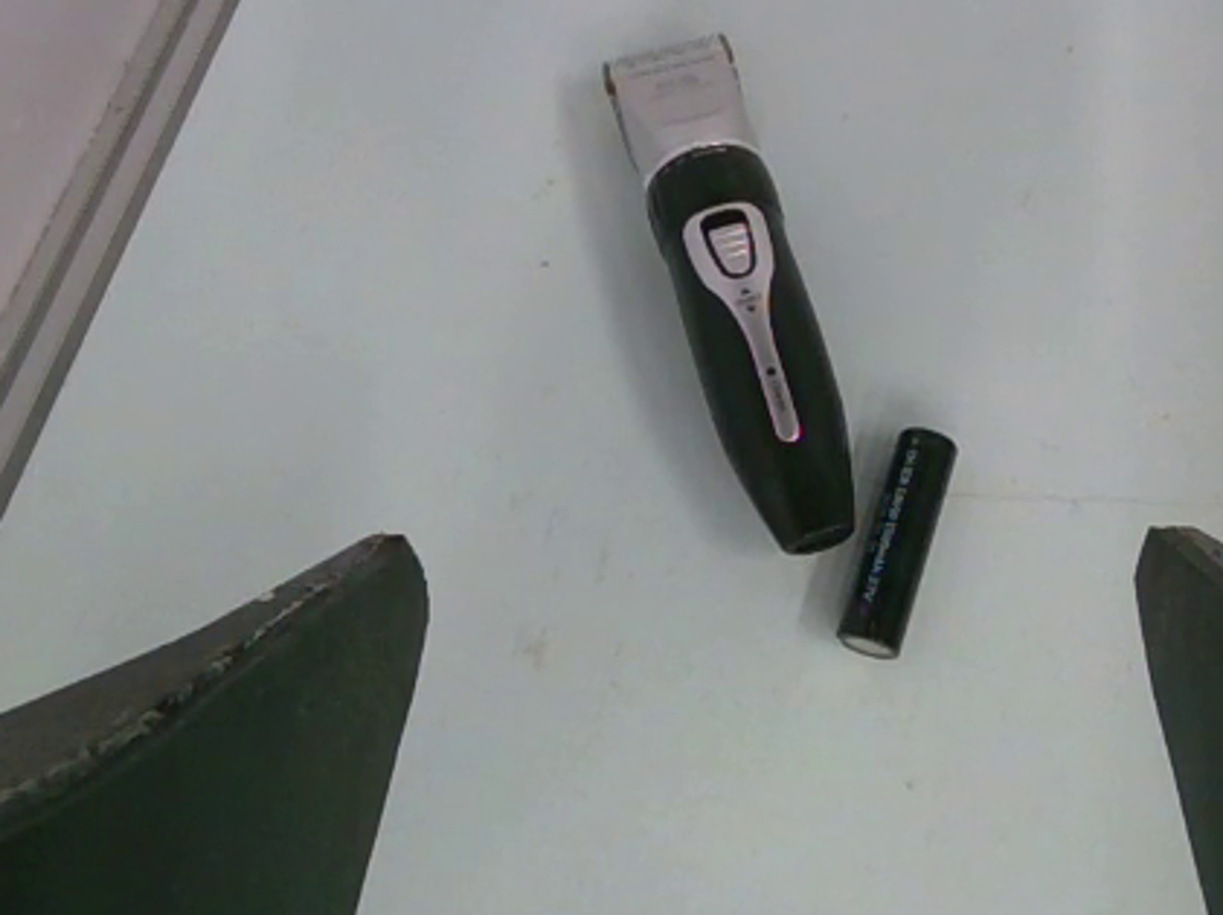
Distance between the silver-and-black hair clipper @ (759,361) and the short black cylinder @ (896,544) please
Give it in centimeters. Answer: 6.4 centimeters
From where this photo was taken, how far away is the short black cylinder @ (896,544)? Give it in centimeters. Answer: 35.0 centimeters
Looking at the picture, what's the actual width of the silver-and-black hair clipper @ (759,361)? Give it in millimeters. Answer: 36 millimeters
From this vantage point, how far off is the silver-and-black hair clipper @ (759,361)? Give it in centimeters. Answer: 35.1 centimeters
